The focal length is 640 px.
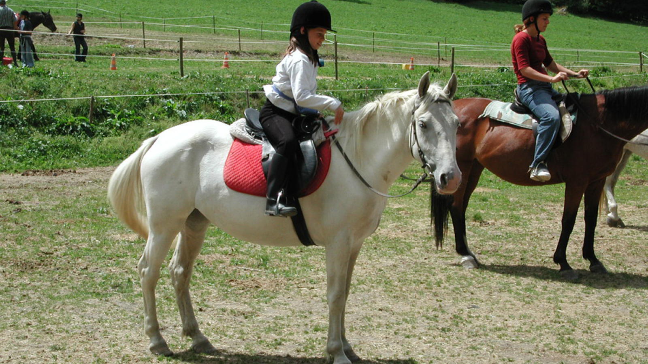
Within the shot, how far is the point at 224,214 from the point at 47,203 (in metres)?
5.87

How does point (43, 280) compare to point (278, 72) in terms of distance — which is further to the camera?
point (43, 280)

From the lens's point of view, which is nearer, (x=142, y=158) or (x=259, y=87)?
(x=142, y=158)

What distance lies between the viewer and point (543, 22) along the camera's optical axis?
7270mm

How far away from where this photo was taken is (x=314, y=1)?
15.9ft

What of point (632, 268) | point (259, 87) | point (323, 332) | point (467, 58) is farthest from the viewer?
point (467, 58)

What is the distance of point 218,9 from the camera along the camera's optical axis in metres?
45.5

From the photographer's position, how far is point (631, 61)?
3584cm

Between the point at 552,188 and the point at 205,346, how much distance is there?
9.24 m

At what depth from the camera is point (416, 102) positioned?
14.8ft

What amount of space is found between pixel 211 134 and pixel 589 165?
4489 millimetres

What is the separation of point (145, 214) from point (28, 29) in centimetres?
1886

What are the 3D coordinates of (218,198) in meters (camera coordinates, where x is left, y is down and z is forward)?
(0.80, 0.13, 4.86)

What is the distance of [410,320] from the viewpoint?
19.2ft

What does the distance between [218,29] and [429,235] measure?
30.4m

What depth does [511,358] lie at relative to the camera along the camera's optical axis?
16.4ft

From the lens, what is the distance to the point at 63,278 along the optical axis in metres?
6.59

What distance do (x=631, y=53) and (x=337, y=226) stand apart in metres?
41.6

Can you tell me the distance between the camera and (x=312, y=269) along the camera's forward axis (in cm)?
729

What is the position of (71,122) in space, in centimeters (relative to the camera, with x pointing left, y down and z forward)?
(549, -129, 1389)

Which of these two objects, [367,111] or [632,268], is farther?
[632,268]

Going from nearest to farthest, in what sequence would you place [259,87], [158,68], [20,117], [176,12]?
1. [20,117]
2. [259,87]
3. [158,68]
4. [176,12]

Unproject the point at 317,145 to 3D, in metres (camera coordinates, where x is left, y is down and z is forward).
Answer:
(0.05, -0.27, 4.77)
